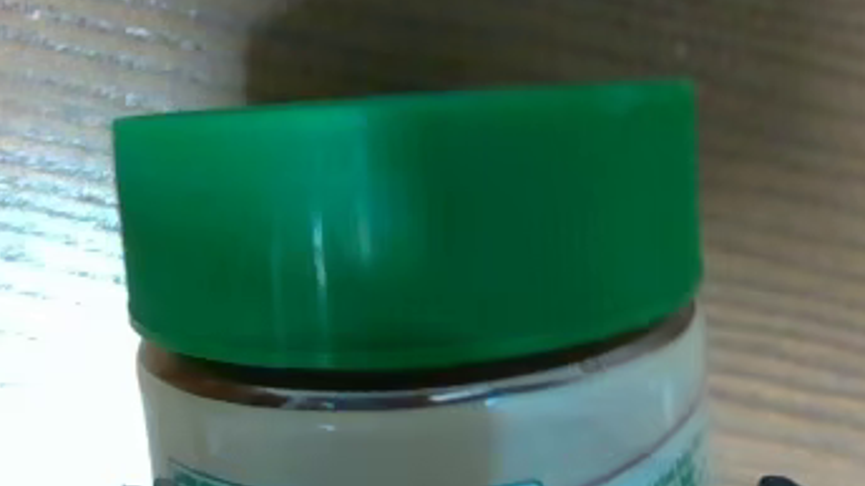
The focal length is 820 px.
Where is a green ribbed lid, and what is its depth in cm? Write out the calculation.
Position in the image: (406, 232)
Endpoints: (403, 97), (417, 366)
Apparent span = √((417 − 403)² + (366 − 97)²) = 269 px
Physical span ≈ 2.2 cm
Distance = focal length × physical span ÷ apparent span = 820 × 2.2 ÷ 269 = 6.7 cm
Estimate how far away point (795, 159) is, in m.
0.139
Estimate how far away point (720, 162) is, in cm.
13.7
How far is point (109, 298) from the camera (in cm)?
13.0
